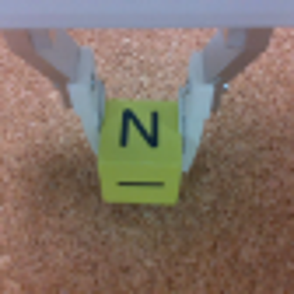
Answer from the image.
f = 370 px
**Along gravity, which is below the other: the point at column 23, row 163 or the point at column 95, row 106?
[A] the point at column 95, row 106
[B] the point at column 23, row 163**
[B]

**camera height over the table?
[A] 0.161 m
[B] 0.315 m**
[A]

